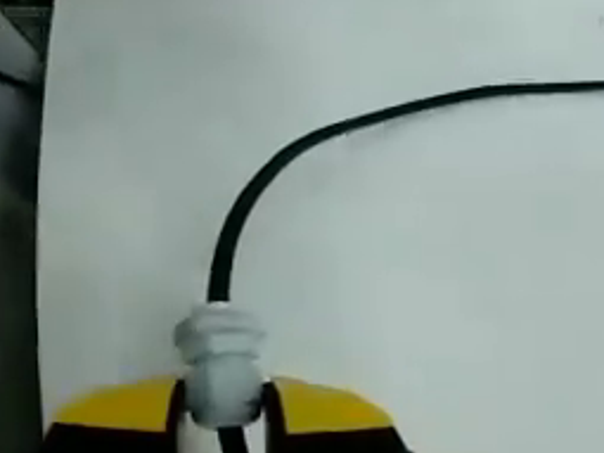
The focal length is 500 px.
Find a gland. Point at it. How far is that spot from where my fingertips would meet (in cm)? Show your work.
Where the fingertips would meet: pixel (247, 386), depth ≈ 12.5 cm
Gland: pixel (219, 361), depth ≈ 11.5 cm
Forward = object depth - fingertip depth = 11.5 - 12.5 = -1.0 cm
Right of the fingertips ≈ -0.7 cm
Down from the fingertips ≈ -1.2 cm
Distance = sqrt(forward^2 + right^2 + down^2) = sqrt((-1.0)^2 + (-0.7)^2 + (-1.2)^2) = 1.7 cm
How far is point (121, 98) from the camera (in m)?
0.290
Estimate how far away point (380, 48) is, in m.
0.311
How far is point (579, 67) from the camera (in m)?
0.296
